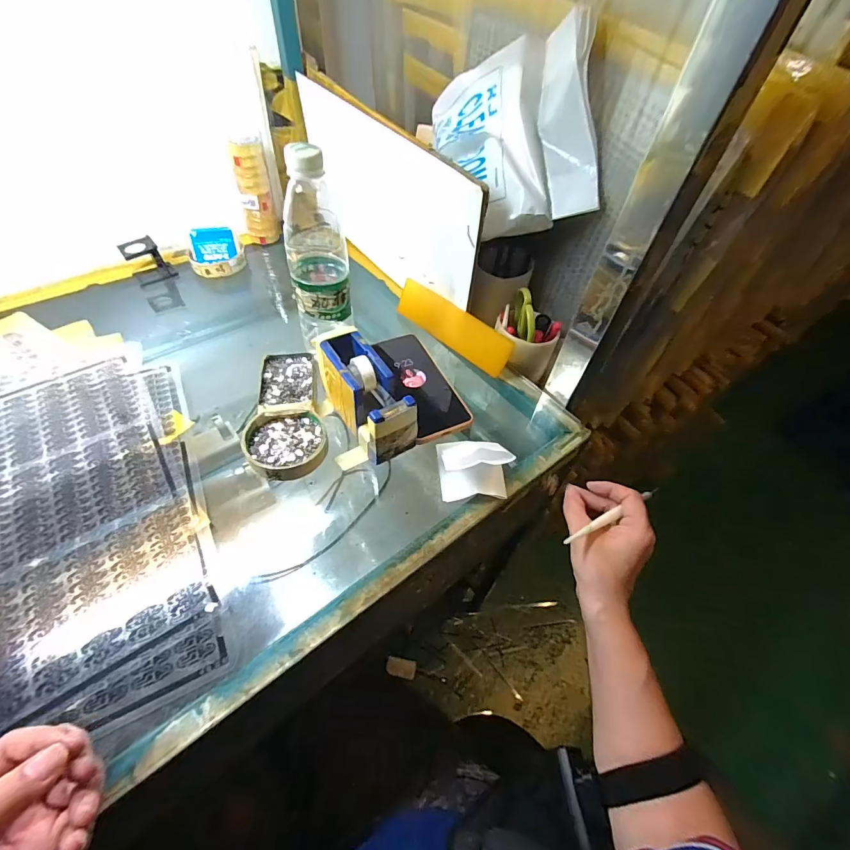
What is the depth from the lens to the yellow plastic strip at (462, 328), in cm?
52.2
